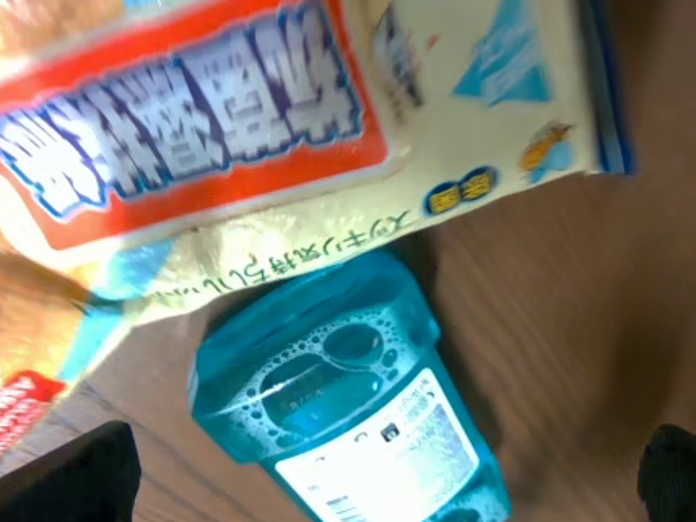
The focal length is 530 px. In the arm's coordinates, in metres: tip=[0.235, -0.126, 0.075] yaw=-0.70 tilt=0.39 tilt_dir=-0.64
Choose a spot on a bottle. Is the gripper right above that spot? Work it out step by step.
Bottle: pixel (326, 402)
Spot straight below the gripper: (295, 296)
Error right in the image: about 0.005 m
Error up in the image: about -0.031 m
Image right, in the arm's axes = (cos(yaw), sin(yaw)) = (cos(-0.70), sin(-0.70)) = (0.765, -0.644)
Image up, in the arm's axes = (-sin(yaw), cos(yaw)) = (0.644, 0.765)
Move = error right * image right + error up * image up = 0.005 * (0.765, -0.644) + (-0.031) * (0.644, 0.765) = (-0.016, -0.027) m
Goal = tip + move = (0.235, -0.126) + (-0.016, -0.027) = (0.219, -0.153) m
Distance to move = sqrt((-0.016)^2 + (-0.027)^2) = 0.031 m
Lined up (within 0.02 m)? 0.031 >= 0.02, so no
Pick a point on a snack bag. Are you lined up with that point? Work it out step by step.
Snack bag: pixel (139, 169)
Spot straight below the gripper: (295, 296)
Error right in the image: about -0.033 m
Error up in the image: about 0.043 m
Image right, in the arm's axes = (cos(yaw), sin(yaw)) = (cos(-0.70), sin(-0.70)) = (0.765, -0.644)
Image up, in the arm's axes = (-sin(yaw), cos(yaw)) = (0.644, 0.765)
Move = error right * image right + error up * image up = -0.033 * (0.765, -0.644) + 0.043 * (0.644, 0.765) = (0.002, 0.054) m
Goal = tip + move = (0.235, -0.126) + (0.002, 0.054) = (0.237, -0.072) m
Distance to move = sqrt(0.002^2 + 0.054^2) = 0.054 m
Lined up (within 0.02 m)? 0.054 >= 0.02, so no
